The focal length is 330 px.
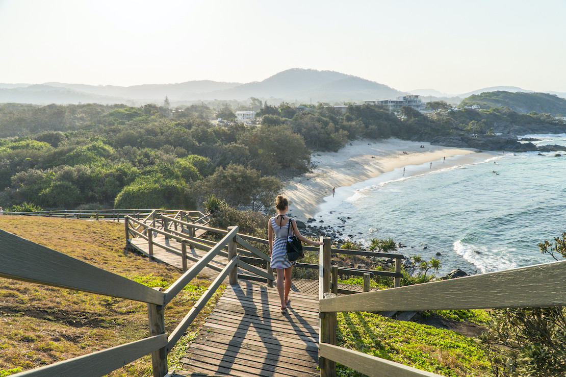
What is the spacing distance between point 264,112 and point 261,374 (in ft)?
251

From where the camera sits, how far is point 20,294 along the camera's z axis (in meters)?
5.28

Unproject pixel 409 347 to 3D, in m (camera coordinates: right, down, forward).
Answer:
(1.90, 2.39, 4.93)

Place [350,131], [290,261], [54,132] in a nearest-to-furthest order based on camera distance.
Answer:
[290,261]
[54,132]
[350,131]

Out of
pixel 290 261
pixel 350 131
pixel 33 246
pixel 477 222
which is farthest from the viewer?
pixel 350 131

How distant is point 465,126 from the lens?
7525 centimetres

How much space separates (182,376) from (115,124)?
56803 mm

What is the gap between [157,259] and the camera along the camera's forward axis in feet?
32.8

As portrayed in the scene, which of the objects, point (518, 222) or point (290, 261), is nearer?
point (290, 261)

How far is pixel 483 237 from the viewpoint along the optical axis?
73.1ft

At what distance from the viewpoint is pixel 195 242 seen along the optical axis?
7.77 m

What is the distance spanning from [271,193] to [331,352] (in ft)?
73.4

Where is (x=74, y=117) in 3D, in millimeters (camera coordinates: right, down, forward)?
(-40952, -14001, 64375)

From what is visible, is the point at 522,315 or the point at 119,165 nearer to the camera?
the point at 522,315

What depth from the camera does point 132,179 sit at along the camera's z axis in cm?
2759

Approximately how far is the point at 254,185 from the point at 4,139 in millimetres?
34345

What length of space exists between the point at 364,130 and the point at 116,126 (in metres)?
42.5

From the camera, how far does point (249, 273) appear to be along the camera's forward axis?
921 centimetres

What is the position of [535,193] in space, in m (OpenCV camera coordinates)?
(25.23, 0.51, 32.84)

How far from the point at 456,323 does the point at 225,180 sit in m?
18.2

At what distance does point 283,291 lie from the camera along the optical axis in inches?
200

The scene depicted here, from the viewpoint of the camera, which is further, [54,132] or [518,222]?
[54,132]

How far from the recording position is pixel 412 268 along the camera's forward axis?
17719 mm
